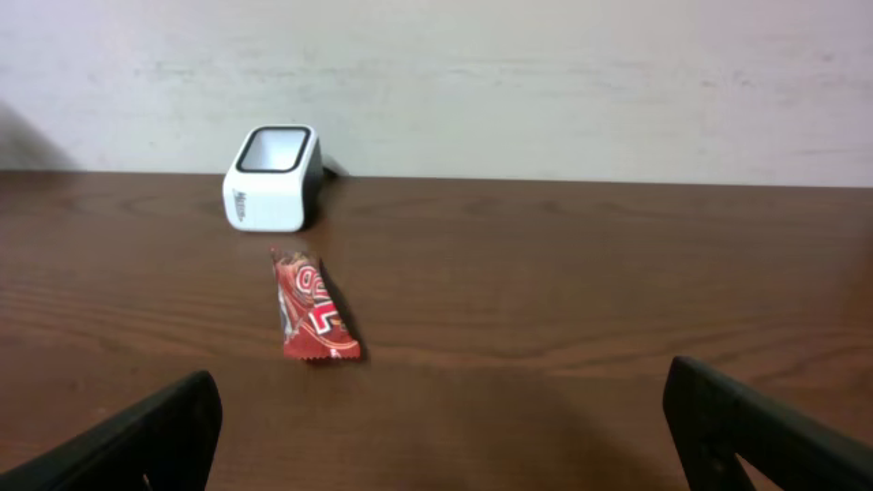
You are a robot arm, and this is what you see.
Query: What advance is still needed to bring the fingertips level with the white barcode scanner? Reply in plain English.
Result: Around 0.375 metres forward.
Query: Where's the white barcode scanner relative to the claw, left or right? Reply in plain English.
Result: Left for the white barcode scanner.
